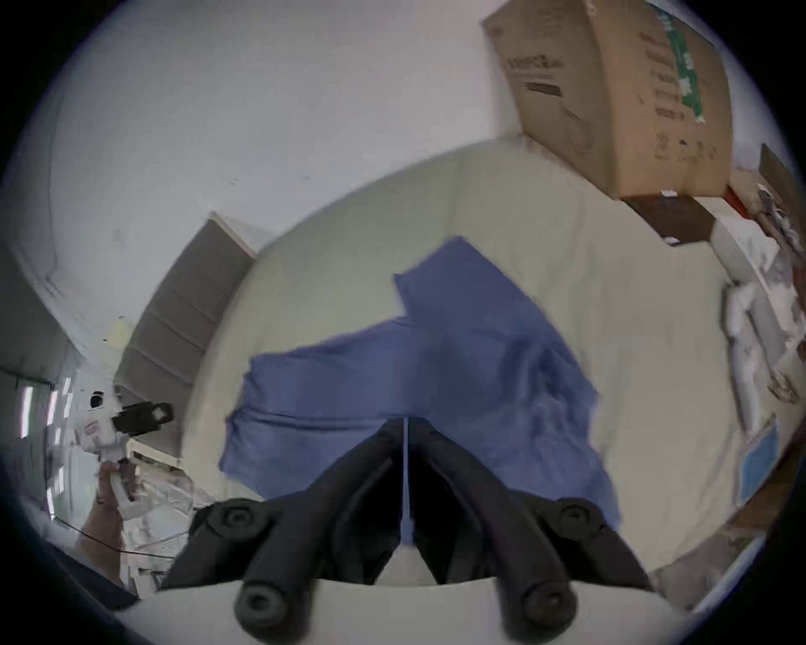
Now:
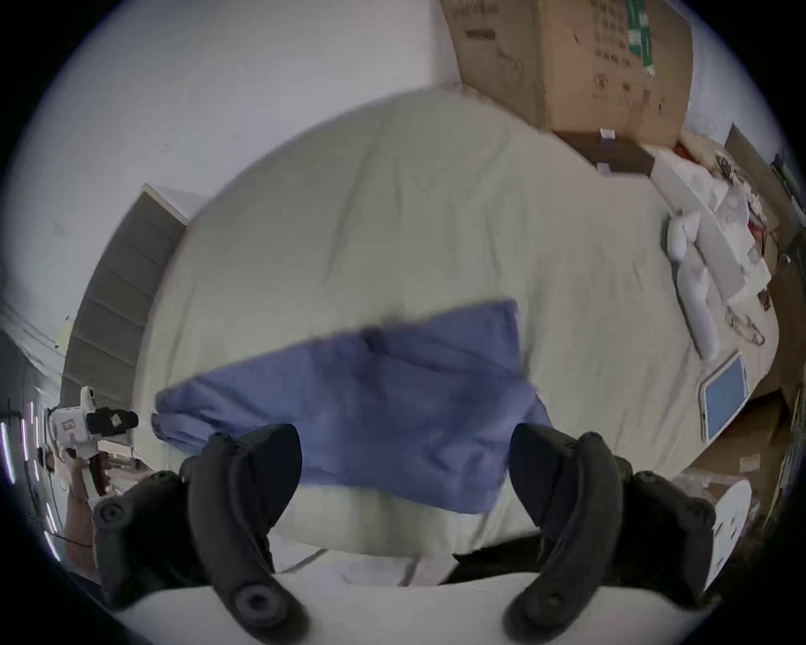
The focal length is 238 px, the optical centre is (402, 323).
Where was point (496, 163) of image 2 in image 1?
[578, 237]
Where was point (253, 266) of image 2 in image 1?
[343, 321]
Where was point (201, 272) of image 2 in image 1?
[278, 313]
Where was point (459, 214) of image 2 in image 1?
[552, 295]
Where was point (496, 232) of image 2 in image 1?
[585, 316]
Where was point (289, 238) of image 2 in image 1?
[382, 298]
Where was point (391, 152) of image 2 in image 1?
[477, 217]
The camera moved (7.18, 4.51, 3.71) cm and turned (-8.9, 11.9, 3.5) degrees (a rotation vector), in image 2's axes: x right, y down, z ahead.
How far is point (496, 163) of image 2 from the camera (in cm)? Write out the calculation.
Same point in image 1: (578, 237)
Lens distortion: too large to triangulate
Estimated depth ≈ 31.9 cm
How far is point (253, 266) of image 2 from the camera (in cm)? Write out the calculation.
Same point in image 1: (343, 321)
Lens distortion: too large to triangulate
Estimated depth ≈ 39.4 cm
